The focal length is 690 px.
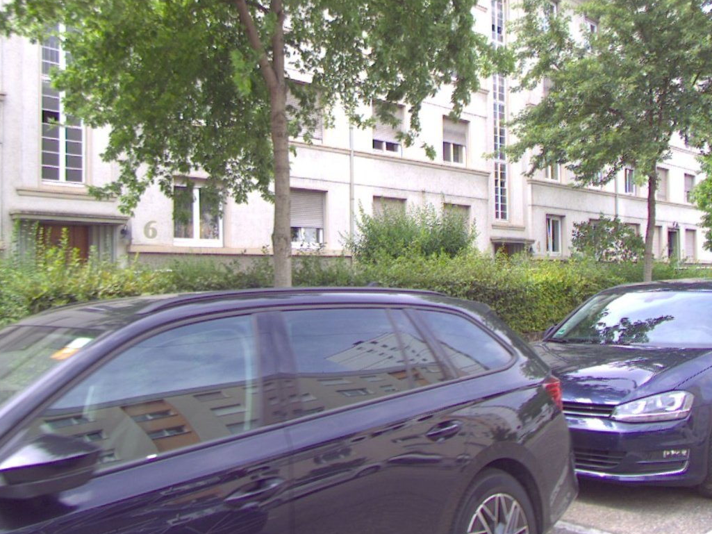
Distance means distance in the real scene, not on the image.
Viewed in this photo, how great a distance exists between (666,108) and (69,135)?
513 inches

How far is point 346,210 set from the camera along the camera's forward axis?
20755 millimetres

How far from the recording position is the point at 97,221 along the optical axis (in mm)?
15459

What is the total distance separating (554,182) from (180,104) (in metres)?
22.3

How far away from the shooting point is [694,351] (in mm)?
5003

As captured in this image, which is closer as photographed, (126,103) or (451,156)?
(126,103)

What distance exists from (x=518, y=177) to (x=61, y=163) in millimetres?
18307

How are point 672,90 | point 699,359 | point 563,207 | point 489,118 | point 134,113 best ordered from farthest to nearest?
point 563,207, point 489,118, point 672,90, point 134,113, point 699,359

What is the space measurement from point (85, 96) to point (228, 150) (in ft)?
7.99

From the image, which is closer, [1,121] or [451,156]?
[1,121]

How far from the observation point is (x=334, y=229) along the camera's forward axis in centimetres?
2041

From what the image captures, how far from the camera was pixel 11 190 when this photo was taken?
14.0 m

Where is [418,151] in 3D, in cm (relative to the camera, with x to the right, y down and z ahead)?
(205, -371, 2317)

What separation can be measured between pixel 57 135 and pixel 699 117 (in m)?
13.3

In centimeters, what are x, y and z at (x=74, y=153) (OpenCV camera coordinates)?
(-644, -250, 1529)

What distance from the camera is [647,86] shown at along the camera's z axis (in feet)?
55.7

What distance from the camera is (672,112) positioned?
14.7 meters

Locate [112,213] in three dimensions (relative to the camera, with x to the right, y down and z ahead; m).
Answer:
(-5.48, -1.16, 15.11)

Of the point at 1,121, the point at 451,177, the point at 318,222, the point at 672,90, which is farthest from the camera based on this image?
the point at 451,177

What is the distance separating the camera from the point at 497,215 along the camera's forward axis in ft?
87.8

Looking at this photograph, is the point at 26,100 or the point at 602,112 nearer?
the point at 26,100

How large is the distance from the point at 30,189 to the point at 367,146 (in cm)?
1039

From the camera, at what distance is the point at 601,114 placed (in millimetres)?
15207
